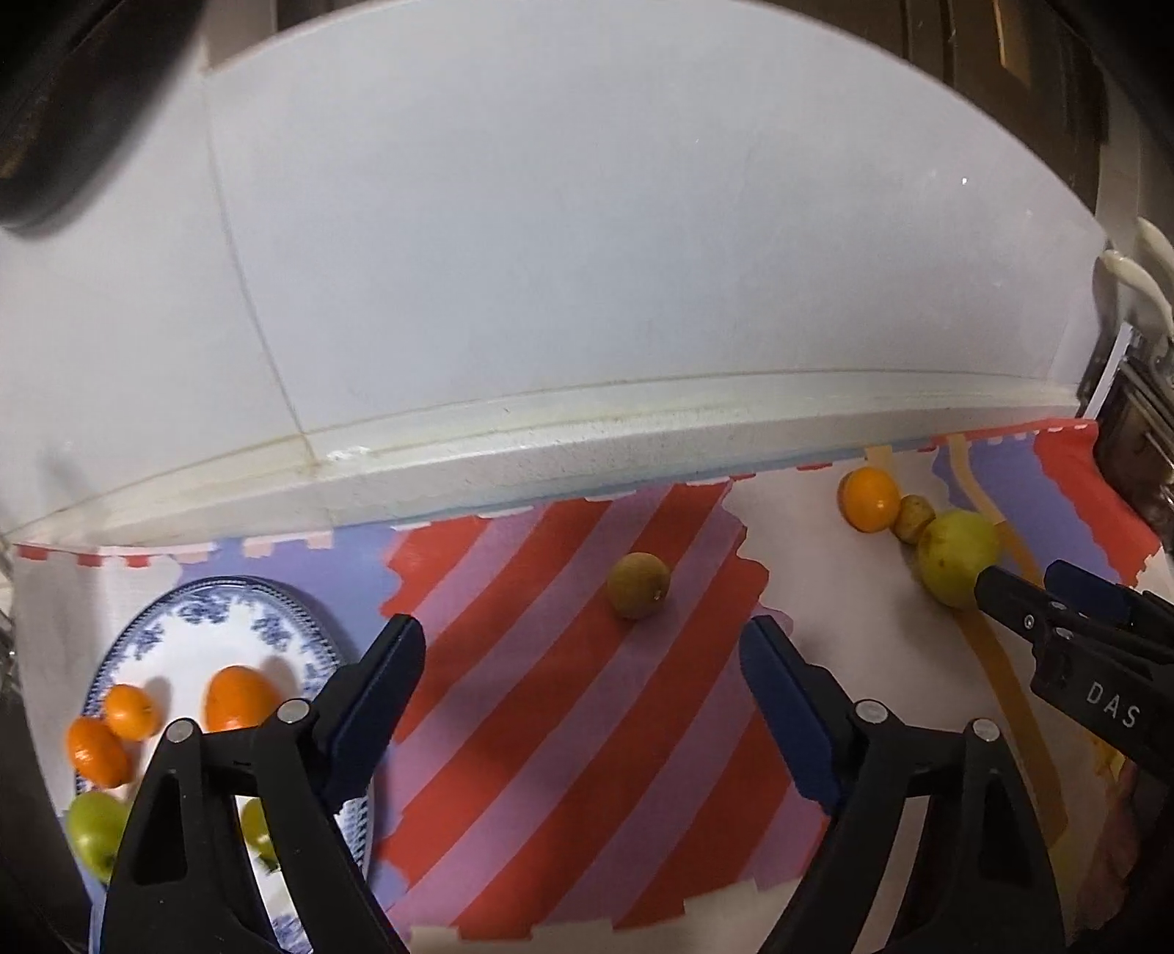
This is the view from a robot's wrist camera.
To move the blue-and-white plate near 219,616 farther from the frame's centre, would a right or left pan of the camera help?
Right.
Moving sideways, through which edge could the blue-and-white plate near 219,616 leave the frame after the shorter trip: right or left?
Left.
